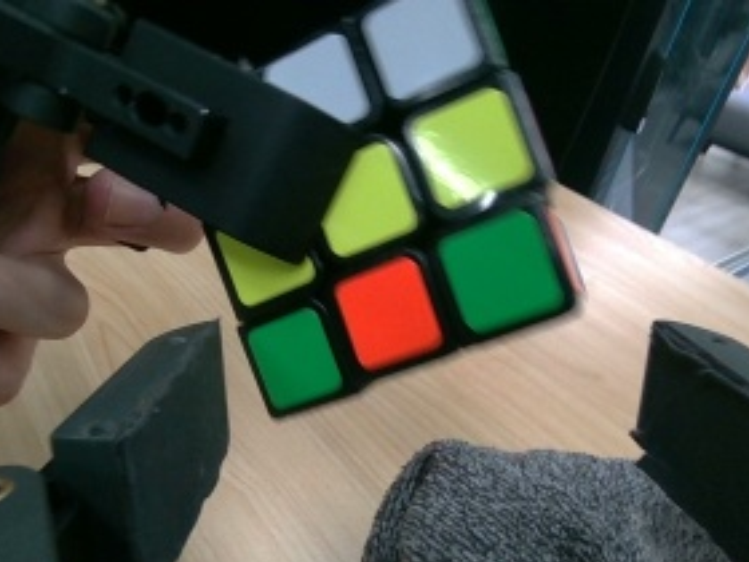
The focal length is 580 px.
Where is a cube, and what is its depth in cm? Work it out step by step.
Pixel: (410, 226)
Edge pixels: (313, 38), (436, 357)
Size in pixels = √((436 - 313)² + (357 - 38)²) = 342 px
True size ≈ 4.4 cm
Distance from the camera = focal length × true size / size in pixels = 580 × 4.4 / 342 = 7.5 cm
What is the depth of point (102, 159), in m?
0.074
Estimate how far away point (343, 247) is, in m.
0.076
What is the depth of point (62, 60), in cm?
6.9
